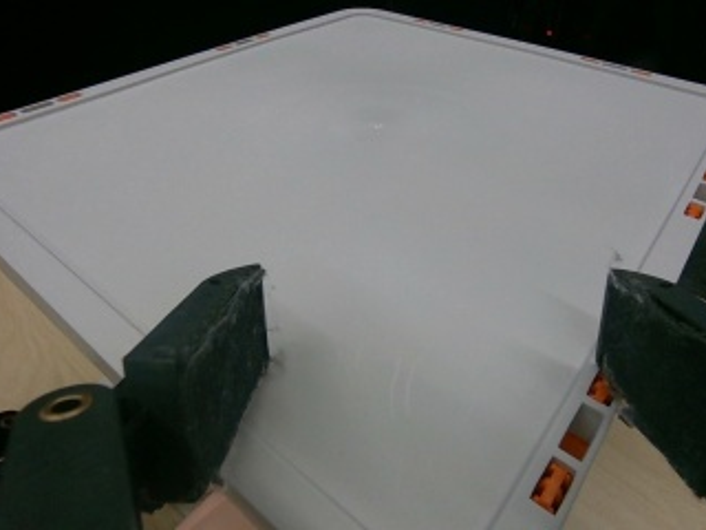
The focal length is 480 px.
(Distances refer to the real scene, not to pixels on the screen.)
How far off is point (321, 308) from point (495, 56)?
0.673 feet

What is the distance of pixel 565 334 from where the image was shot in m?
0.10

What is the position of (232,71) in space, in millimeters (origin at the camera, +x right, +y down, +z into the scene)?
(-59, -96, 243)

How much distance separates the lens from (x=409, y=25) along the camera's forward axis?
0.29 m

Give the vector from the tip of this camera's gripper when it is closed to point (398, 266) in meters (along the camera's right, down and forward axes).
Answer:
(-0.005, -0.006, 0.022)

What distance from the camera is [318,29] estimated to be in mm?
289

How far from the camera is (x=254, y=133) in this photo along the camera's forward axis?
196mm

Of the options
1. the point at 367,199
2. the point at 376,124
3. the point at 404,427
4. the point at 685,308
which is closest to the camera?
the point at 685,308

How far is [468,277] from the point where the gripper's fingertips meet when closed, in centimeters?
1.8

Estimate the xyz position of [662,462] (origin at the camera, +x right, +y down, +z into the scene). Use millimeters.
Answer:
(172, 110, 252)

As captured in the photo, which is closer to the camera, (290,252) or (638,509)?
(290,252)

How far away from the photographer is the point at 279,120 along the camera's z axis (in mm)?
204

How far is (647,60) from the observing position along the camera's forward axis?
72.37 inches

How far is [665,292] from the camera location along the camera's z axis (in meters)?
0.08

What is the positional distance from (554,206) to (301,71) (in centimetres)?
14.9

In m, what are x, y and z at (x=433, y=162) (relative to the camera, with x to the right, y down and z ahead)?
(0.030, -0.038, 0.177)

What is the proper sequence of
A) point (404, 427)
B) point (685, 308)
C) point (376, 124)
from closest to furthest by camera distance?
point (685, 308), point (404, 427), point (376, 124)

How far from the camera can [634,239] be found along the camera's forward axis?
0.440 feet

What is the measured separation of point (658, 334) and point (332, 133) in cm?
14.9

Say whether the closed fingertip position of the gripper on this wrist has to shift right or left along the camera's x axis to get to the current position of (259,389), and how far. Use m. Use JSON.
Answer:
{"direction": "left", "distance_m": 0.035}

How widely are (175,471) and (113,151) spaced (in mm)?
153

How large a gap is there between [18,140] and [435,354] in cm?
18.5

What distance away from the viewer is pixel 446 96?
0.716ft

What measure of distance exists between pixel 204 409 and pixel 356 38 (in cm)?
25.6

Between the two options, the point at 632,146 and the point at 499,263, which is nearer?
the point at 499,263

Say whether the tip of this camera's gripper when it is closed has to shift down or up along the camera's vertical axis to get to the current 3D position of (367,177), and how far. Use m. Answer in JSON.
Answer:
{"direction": "up", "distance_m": 0.037}

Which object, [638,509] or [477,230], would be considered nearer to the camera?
[477,230]
